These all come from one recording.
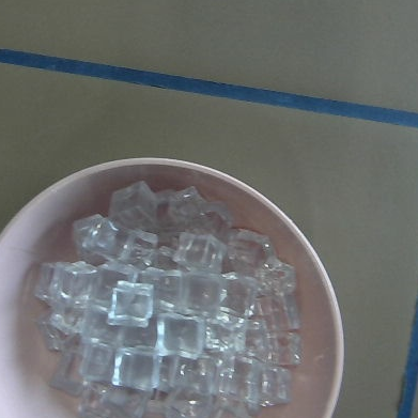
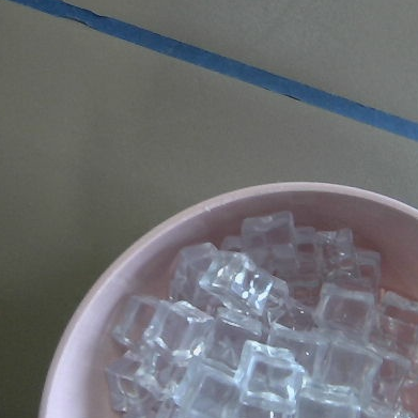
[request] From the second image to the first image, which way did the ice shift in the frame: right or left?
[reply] Left
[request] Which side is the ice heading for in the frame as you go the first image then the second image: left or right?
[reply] Right
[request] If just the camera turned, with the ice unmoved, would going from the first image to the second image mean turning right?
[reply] No
